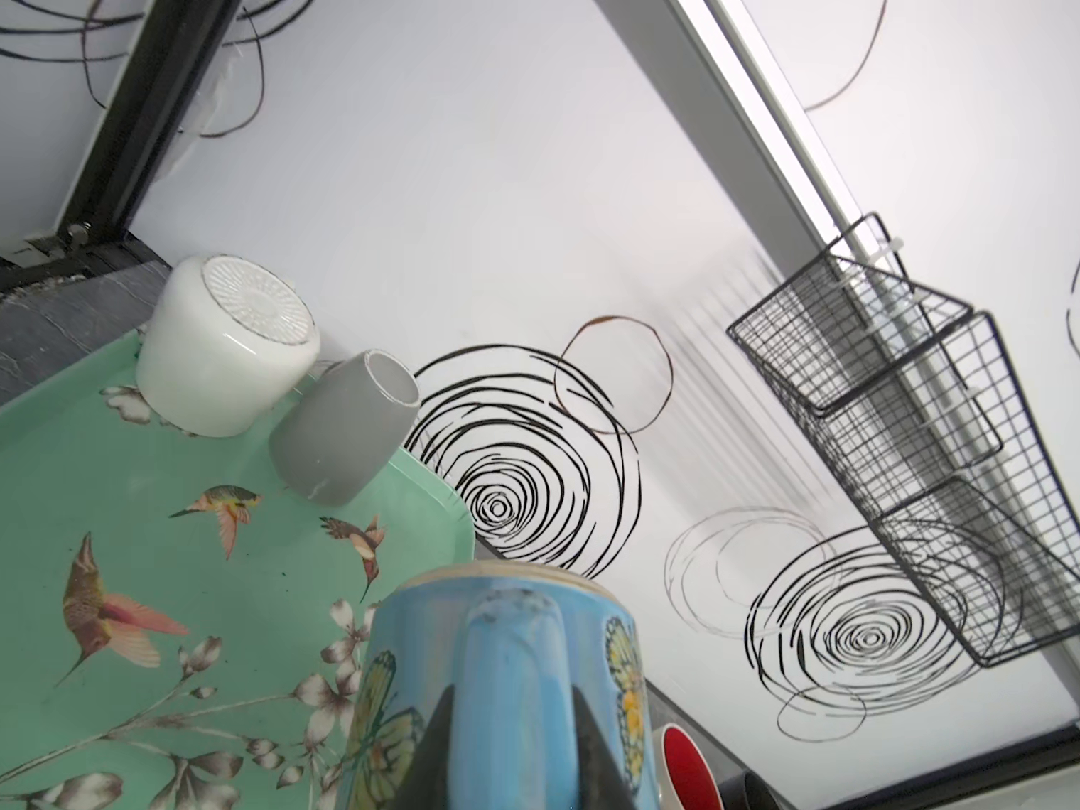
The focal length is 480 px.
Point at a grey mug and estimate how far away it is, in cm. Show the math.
Location: (340, 433)
Endpoints: (292, 489), (403, 365)
Span in pixels = sqrt((403 - 292)^2 + (489 - 365)^2) = 166 px
Physical span: about 11.9 cm
Distance = focal length * physical span / span in pixels = 480 * 11.9 / 166 = 34.4 cm
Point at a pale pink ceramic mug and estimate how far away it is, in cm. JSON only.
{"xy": [695, 783], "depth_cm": 42.2}
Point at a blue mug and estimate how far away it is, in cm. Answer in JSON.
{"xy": [497, 753], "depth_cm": 6.7}
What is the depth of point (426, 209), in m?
0.420
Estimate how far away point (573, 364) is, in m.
0.477
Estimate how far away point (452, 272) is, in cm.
44.2
